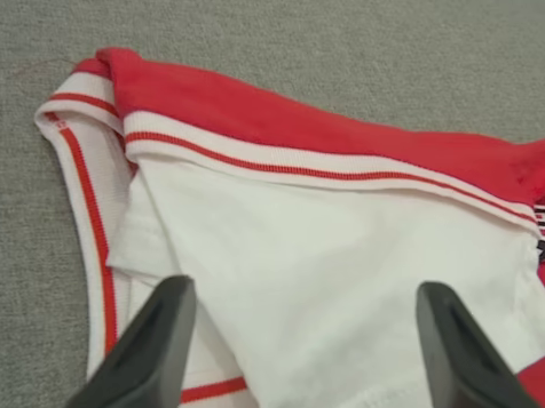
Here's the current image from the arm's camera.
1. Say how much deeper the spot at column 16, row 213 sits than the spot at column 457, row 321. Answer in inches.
2.7 in
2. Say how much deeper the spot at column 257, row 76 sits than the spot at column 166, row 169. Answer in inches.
2.3 in
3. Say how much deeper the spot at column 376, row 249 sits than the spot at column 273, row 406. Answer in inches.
1.8 in
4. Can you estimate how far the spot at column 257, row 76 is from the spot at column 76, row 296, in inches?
4.9 in
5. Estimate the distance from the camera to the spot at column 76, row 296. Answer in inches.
6.1 in
